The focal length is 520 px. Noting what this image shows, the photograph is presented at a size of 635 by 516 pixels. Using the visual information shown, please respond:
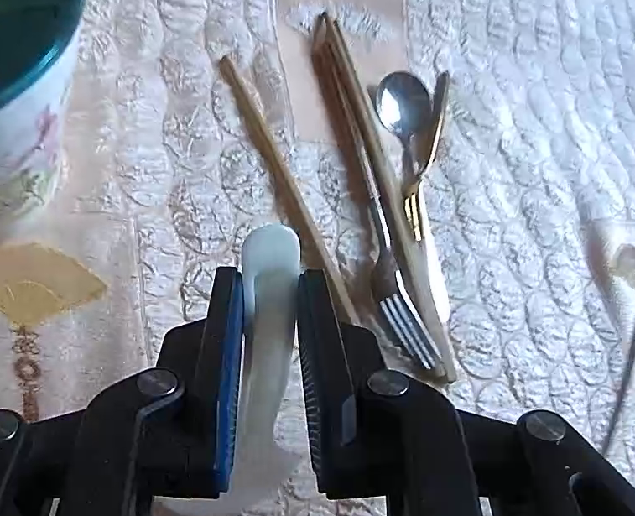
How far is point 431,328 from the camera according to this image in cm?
26.3

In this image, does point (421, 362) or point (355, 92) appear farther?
point (355, 92)

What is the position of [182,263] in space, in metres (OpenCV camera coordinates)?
(-0.064, 0.003, 0.241)

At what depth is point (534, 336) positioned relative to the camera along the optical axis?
0.942ft

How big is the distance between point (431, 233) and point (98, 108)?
20.0 centimetres

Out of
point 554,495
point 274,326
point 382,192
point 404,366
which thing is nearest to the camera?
point 554,495

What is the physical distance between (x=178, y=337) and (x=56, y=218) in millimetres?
166

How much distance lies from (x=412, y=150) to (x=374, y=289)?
3.88 inches

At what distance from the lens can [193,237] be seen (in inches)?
9.72

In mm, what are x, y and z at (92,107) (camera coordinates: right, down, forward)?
(-123, -80, 254)

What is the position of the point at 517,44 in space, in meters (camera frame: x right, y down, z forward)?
(0.169, -0.167, 0.376)

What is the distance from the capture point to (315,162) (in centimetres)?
28.6

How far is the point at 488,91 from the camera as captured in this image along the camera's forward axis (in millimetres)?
354

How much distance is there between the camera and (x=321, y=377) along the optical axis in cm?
8.9

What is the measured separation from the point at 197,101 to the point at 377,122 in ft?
0.363

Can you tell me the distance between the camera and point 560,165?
35.3 cm

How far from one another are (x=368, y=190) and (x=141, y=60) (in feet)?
0.502

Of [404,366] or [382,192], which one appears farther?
[382,192]

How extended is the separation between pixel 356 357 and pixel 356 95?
0.235 meters

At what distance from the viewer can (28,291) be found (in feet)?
0.687

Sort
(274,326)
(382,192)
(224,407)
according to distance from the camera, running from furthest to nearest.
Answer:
(382,192) → (274,326) → (224,407)

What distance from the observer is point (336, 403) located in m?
0.083

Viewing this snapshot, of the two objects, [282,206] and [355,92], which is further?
[355,92]
